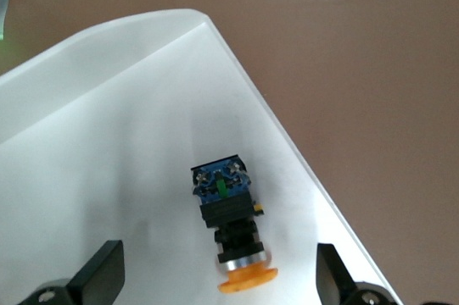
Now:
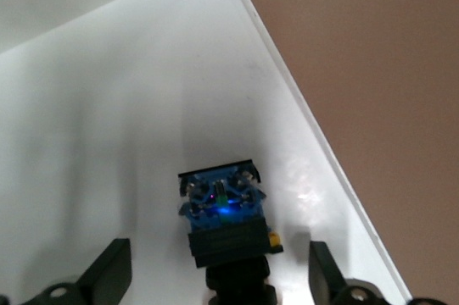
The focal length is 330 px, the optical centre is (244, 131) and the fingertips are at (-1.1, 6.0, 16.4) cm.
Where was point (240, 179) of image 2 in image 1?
[231, 168]
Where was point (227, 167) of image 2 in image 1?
[222, 161]
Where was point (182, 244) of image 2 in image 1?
[197, 212]
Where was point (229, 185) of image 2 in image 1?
[224, 172]
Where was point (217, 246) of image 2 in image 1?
[219, 212]
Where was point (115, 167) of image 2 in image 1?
[149, 169]
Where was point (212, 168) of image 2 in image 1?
[212, 162]
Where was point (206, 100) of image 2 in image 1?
[207, 121]
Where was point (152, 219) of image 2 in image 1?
[176, 199]
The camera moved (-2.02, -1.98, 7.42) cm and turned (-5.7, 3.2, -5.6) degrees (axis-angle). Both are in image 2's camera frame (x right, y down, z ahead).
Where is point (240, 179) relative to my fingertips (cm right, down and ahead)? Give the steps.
Same point in image 1: (231, 168)
Lens distortion: small
Corrected for the turn = (231, 168) rotated by (5.7, -3.2, 5.6) degrees = (211, 133)
Parallax in y = 133 - 179 = -46 px
Pixels from centre = 133 - 131 = 2 px
Depth = (focal length · move down - pixels from centre · move ahead) / parallax = (330 · (-1.98) - 2 · 7.42) / (-46) = (-653.4 - 14.84) / (-46) = -668.24 / (-46) = 14.5 cm
Right of the camera = (x - centre x) · depth / focal length = (240 - 244) · 14.5 / 330 = -0.2 cm
Down from the camera = (y - centre y) · depth / focal length = (179 - 131) · 14.5 / 330 = 2.1 cm
From the fingertips = (right, down, depth) - fingertips = (-0.2, 2.1, 14.5) - (-1.1, 6.0, 16.4) = (0.9, -3.9, -1.9) cm
Would closing now pinch that exact spot? no
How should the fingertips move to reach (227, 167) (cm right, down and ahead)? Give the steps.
Same point in image 1: (222, 161)
Lens distortion: small
Corrected for the turn = (222, 161) rotated by (5.7, -3.2, 5.6) degrees = (202, 125)
Parallax in y = 125 - 167 = -42 px
Pixels from centre = 125 - 131 = -6 px
Depth = (focal length · move down - pixels from centre · move ahead) / parallax = (330 · (-1.98) - (-6) · 7.42) / (-42) = (-653.4 - (-44.52)) / (-42) = -608.88 / (-42) = 14.5 cm
Right of the camera = (x - centre x) · depth / focal length = (227 - 244) · 14.5 / 330 = -0.7 cm
Down from the camera = (y - centre y) · depth / focal length = (167 - 131) · 14.5 / 330 = 1.6 cm
From the fingertips = (right, down, depth) - fingertips = (-0.7, 1.6, 14.5) - (-1.1, 6.0, 16.4) = (0.4, -4.4, -1.9) cm
Would closing now pinch that exact spot? no
